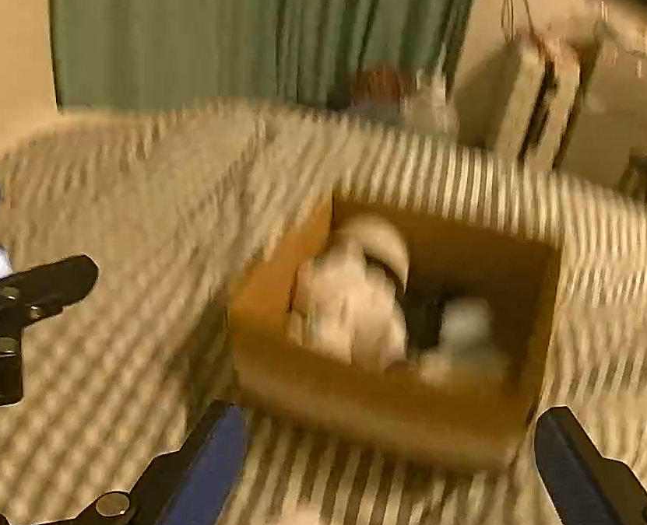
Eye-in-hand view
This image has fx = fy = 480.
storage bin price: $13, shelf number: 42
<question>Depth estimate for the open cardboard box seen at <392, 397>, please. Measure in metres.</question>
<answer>0.268 meters</answer>
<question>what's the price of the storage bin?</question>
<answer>$13</answer>
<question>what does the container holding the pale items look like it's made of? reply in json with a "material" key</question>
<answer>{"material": "cardboard"}</answer>
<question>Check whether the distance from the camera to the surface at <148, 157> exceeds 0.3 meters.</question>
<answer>yes</answer>
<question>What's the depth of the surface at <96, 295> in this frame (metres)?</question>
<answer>0.335 meters</answer>
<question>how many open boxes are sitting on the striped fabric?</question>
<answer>just one</answer>
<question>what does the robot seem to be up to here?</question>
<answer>it looks like it's putting soft toys or similar items into a box on a bed, or taking them out.</answer>
